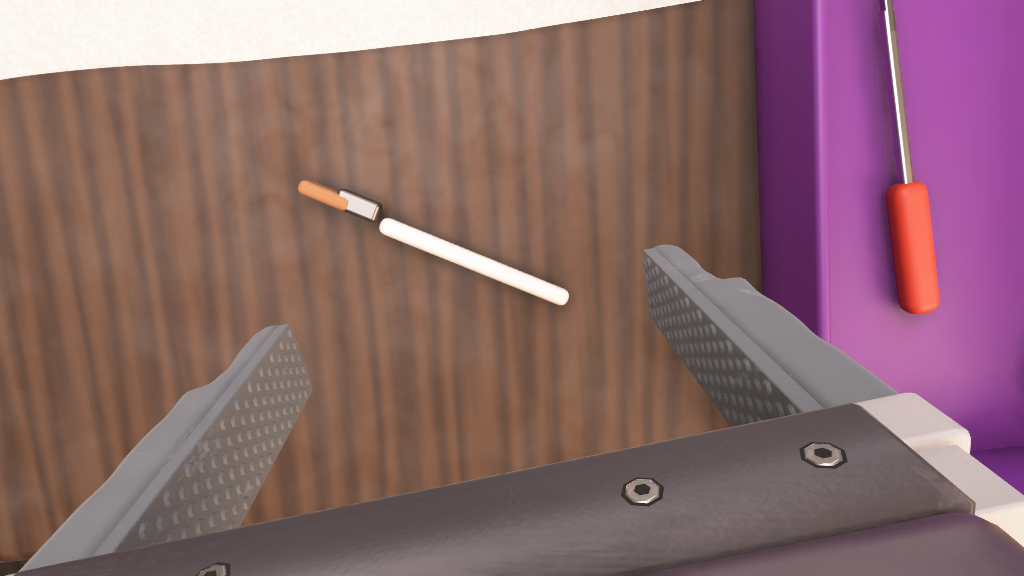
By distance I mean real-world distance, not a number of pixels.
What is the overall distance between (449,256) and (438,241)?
0.50 inches

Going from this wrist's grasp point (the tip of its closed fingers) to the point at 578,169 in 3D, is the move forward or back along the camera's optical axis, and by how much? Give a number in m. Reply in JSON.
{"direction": "forward", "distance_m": 0.220}

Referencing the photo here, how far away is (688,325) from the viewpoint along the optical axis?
0.480 ft

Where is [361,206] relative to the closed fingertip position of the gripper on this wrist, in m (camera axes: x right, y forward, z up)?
(-0.088, 0.206, 0.065)

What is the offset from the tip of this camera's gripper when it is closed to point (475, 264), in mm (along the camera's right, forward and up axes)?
(-13, 216, 26)

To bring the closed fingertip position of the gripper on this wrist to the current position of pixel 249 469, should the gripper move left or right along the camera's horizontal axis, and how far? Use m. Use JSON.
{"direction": "left", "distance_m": 0.051}

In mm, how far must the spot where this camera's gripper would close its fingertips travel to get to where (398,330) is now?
247

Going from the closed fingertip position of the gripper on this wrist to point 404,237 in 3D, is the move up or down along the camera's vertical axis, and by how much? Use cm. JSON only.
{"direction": "up", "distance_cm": 4.5}

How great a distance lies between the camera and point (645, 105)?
39.9cm

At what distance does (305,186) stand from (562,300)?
0.188 meters

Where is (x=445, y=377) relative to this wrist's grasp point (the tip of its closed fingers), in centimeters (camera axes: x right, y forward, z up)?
(-3.6, 24.2, -5.5)

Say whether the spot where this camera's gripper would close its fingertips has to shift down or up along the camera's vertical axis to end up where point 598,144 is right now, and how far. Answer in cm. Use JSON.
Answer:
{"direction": "up", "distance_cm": 10.9}

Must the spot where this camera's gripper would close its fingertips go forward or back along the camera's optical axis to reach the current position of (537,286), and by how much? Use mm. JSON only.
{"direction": "forward", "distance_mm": 220}

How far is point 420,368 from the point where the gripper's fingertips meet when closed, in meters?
0.251

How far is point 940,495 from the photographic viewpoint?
2.27 inches

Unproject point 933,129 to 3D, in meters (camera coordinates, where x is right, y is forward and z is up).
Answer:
(0.281, 0.391, 0.106)

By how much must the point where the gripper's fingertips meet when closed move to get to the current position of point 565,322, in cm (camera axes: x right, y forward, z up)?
(5.1, 23.7, -1.4)

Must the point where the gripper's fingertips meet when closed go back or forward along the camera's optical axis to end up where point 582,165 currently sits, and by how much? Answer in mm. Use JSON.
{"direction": "forward", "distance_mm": 220}

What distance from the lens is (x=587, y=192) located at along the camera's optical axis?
0.408m
